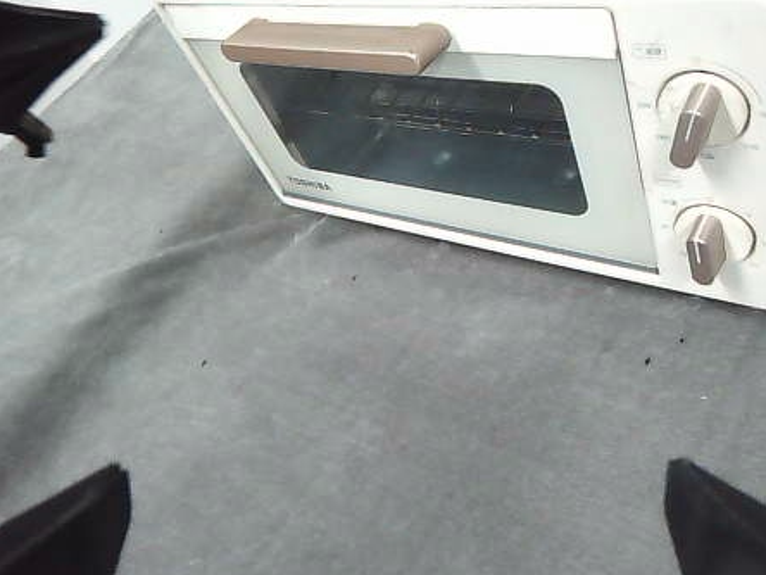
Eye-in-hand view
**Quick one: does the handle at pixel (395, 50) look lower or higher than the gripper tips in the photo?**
higher

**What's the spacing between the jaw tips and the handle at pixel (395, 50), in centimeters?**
26.9

